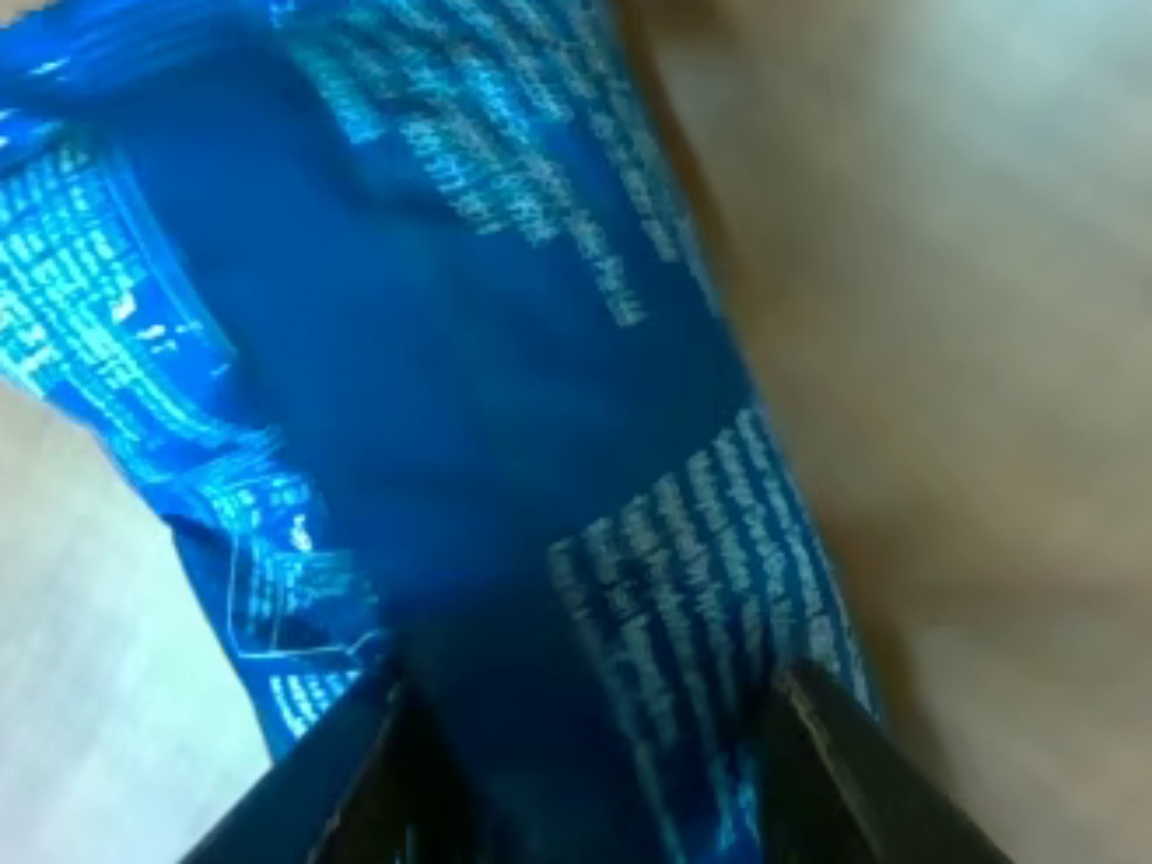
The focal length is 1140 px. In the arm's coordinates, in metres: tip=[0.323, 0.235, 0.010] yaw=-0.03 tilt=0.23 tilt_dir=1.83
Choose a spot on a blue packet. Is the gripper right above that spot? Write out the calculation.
Blue packet: pixel (271, 197)
Spot straight below the gripper: (589, 715)
Gap right in the image ≈ -0.022 m
Gap up in the image ≈ 0.044 m
Image right, in the arm's axes = (cos(yaw), sin(yaw)) = (cos(-0.03), sin(-0.03)) = (1.000, -0.030)
Image up, in the arm's axes = (-sin(yaw), cos(yaw)) = (0.030, 1.000)
Move = gap right * image right + gap up * image up = -0.022 * (1.000, -0.030) + 0.044 * (0.030, 1.000) = (-0.021, 0.045) m
Target = tip + move = (0.323, 0.235) + (-0.021, 0.045) = (0.302, 0.280) m
Length of the move = sqrt((-0.021)^2 + 0.045^2) = 0.050 m
Lined up (within 0.02 m)? 0.050 >= 0.02, so no
